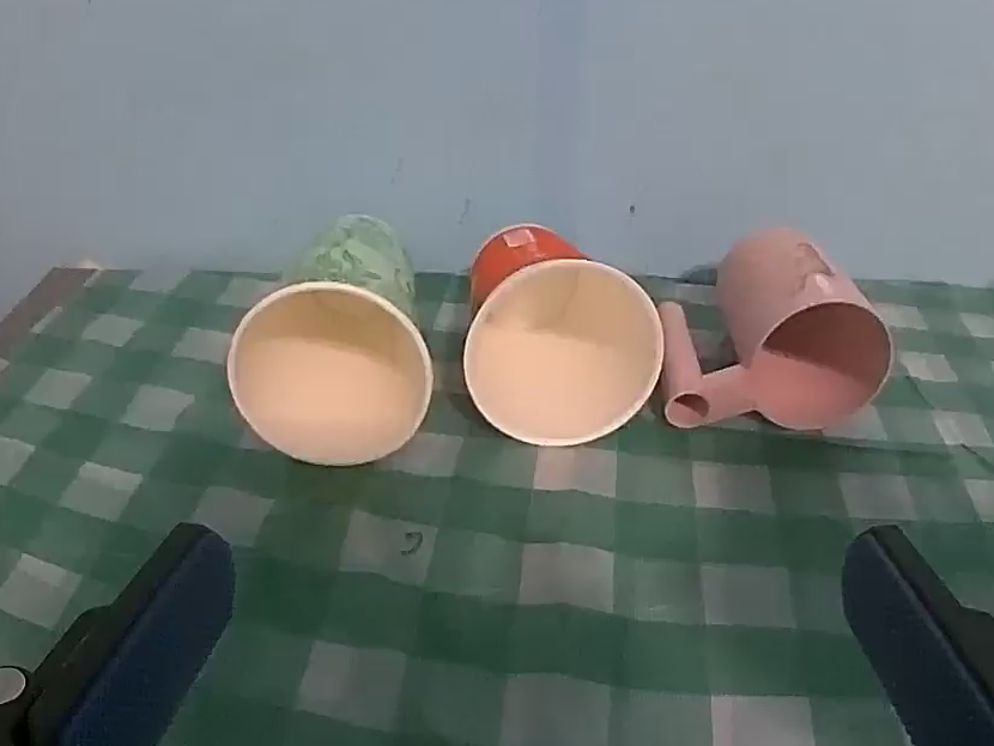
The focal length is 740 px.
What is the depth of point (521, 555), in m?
0.276
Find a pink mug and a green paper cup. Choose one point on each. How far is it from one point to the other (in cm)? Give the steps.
Pink mug: at (808, 335), depth ≈ 37.3 cm
Green paper cup: at (329, 363), depth ≈ 32.5 cm
Offset in the image plane ≈ 23.9 cm
Depth offset = 37.3 - 32.5 = 4.8 cm
Straight-line distance = √(offset in the image plane² + depth offset²) = √(23.9² + 4.8²) = 24.4 cm
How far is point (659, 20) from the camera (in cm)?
39.1
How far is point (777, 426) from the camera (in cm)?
34.9
